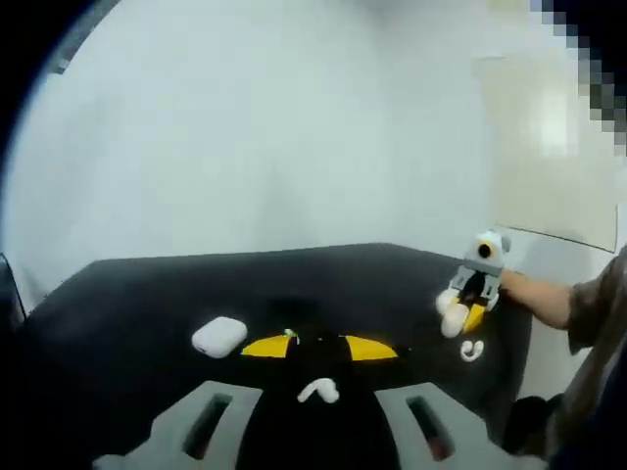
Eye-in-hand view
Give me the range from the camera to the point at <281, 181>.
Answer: 66.3 cm
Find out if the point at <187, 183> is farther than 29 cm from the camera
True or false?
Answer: True
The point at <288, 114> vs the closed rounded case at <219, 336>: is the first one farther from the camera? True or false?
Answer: True
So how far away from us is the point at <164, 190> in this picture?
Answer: 46.2 cm
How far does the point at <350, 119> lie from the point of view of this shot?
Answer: 75.9 cm
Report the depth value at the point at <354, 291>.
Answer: 36.6 cm
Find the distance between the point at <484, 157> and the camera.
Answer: 54.0 cm
